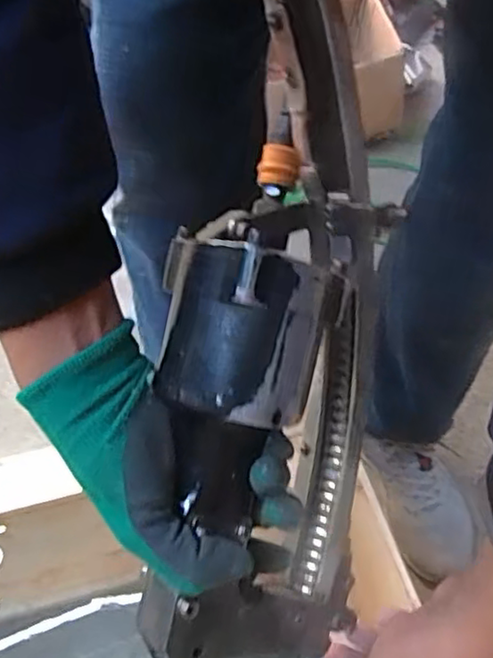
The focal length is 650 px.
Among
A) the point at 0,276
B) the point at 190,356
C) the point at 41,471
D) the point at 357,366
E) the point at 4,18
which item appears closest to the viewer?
the point at 4,18

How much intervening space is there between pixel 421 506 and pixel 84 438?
56.3 cm

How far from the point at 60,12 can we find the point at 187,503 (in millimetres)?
247

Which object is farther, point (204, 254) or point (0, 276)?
point (204, 254)

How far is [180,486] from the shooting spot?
35.1 cm

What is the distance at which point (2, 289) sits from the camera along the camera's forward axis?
308mm

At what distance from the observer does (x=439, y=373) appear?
671 mm

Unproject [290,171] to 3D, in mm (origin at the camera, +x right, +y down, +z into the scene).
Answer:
(28, -97, 407)

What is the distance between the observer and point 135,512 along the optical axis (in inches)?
12.88

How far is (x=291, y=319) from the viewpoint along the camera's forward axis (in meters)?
0.332

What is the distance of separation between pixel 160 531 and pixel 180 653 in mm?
81

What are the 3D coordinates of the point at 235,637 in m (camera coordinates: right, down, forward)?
(-0.006, 0.183, 0.376)

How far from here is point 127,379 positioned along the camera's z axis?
0.346 m

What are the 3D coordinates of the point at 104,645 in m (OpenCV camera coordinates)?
(-0.165, 0.372, 0.748)

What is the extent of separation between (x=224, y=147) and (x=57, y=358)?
0.309 metres

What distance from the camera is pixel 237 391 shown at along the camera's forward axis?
0.327 meters

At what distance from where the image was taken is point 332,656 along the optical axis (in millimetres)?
455

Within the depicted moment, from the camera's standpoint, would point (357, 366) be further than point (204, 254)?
Yes

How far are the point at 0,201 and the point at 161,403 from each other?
0.435 feet

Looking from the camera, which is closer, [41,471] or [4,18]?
[4,18]

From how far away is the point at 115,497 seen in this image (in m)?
0.328

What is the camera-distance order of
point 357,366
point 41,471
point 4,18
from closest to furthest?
point 4,18, point 357,366, point 41,471

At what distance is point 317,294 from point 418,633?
0.203 meters
